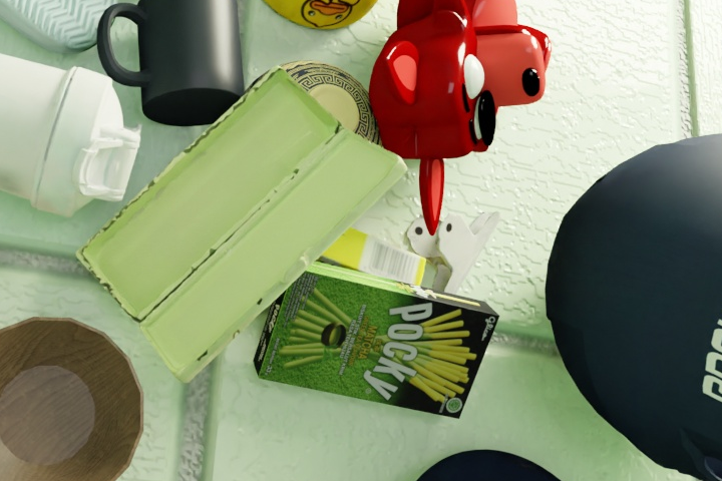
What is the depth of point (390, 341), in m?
0.611
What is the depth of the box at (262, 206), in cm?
58.3
